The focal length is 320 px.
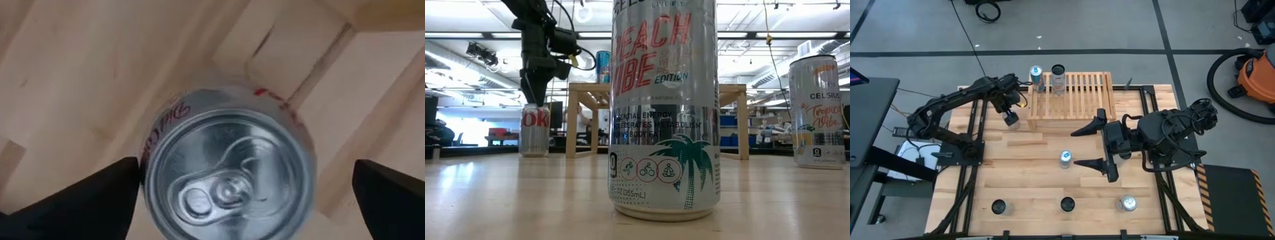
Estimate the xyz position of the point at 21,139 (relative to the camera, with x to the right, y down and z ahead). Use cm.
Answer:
(-12.9, 1.3, 21.9)

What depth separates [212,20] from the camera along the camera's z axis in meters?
0.202

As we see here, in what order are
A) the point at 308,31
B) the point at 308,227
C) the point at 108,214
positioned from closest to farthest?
the point at 108,214 → the point at 308,31 → the point at 308,227

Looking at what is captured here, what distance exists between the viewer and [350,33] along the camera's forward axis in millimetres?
205

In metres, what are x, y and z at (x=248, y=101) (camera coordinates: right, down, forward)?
(0.011, -0.005, 0.093)

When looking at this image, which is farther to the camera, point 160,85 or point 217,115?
point 160,85

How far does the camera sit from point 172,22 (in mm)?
202

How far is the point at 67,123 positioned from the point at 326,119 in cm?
17.7

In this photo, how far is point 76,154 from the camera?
0.222 m

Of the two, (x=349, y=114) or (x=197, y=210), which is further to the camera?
(x=349, y=114)

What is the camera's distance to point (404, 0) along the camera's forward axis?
0.154 meters

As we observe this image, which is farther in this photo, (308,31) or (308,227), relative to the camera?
(308,227)

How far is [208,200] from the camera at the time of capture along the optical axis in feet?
0.310

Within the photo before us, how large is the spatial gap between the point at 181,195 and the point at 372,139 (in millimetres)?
178

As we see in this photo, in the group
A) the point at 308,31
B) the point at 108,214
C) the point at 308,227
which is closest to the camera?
the point at 108,214

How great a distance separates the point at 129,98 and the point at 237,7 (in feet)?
0.302

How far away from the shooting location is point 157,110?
0.706ft

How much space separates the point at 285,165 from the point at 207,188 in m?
0.024

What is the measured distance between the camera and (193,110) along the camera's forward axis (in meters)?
0.095

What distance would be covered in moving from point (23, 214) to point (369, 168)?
95 mm

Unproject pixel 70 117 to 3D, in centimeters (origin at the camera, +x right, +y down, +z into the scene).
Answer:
(-9.5, -0.2, 21.6)

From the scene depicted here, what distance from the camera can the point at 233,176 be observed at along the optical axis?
9.3 centimetres

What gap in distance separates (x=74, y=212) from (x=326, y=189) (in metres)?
0.203
